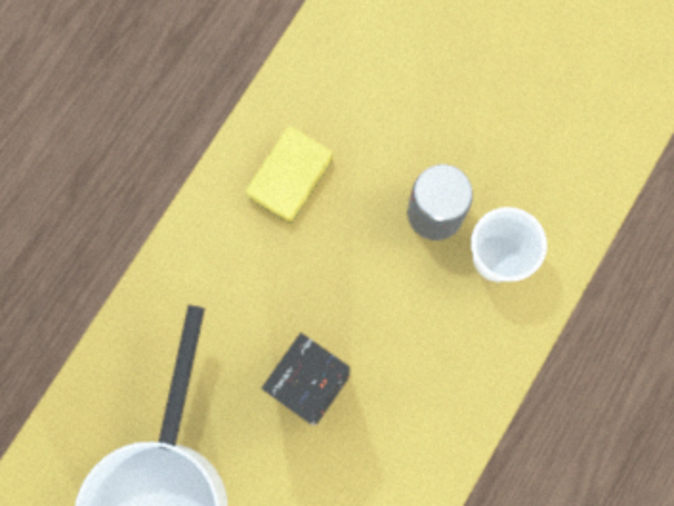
please estimate depth for the jar at column 440, row 201
[m] A rough figure will do.
Answer: 1.1
Q: distance between the jar at column 440, row 201 and the box at column 308, row 379 (m)? A rough figure will do.
Answer: 0.3
Estimate the camera's range to the point at column 134, row 92. [m] A rough figure will do.
Answer: 2.2
How far is the sponge at column 289, row 174 from me, looking through this camera (m)? A rough figure will do.
Answer: 1.2
Tell me if the point at column 197, row 216 is farther away than the box at column 308, row 379. (Y/N)
Answer: Y
What's the depth to the cup at column 508, row 245 (m)? A rough figure will do.
Answer: 1.2
How far away does the point at column 501, row 228 sit from the point where this was shot (m)? A rough figure will do.
Answer: 1.2
How far does the sponge at column 289, row 174 sit from the cup at column 508, row 245 (m)? A rough figure will do.
Answer: 0.3
